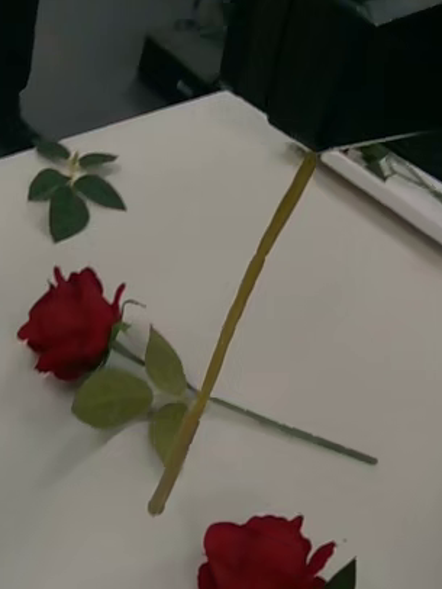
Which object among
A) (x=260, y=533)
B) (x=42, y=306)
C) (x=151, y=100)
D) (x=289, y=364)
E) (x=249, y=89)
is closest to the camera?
(x=249, y=89)

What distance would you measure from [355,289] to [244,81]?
600 mm

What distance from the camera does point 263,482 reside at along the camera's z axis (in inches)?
17.20

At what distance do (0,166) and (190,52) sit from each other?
80.89 inches

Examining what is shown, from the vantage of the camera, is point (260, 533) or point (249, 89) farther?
point (260, 533)

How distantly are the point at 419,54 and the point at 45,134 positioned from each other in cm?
209.3

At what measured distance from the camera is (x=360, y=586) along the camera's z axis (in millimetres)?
398

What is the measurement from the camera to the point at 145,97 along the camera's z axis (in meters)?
2.43

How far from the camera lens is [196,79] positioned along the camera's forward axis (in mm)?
2336

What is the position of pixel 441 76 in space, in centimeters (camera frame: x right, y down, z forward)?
(3.5, -3.5, 9.0)

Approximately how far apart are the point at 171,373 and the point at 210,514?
0.11m

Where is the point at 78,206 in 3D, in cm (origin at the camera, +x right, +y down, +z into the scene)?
(-14.2, -8.8, 59.1)

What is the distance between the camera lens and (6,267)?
0.51 m

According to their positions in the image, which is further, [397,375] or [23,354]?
[397,375]

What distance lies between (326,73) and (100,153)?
24.40 inches

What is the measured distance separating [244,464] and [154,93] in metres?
2.29

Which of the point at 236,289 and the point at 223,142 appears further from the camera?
the point at 223,142

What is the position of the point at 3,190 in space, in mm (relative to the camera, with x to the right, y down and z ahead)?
(-210, -100, 576)

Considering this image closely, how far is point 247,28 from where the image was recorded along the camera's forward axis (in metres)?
0.08

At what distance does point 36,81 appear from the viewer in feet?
7.32

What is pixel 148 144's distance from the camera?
0.73 meters

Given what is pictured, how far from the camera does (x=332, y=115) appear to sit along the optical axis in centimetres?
7.6

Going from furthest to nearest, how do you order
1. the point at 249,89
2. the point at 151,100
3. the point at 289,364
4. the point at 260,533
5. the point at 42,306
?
the point at 151,100 → the point at 289,364 → the point at 42,306 → the point at 260,533 → the point at 249,89
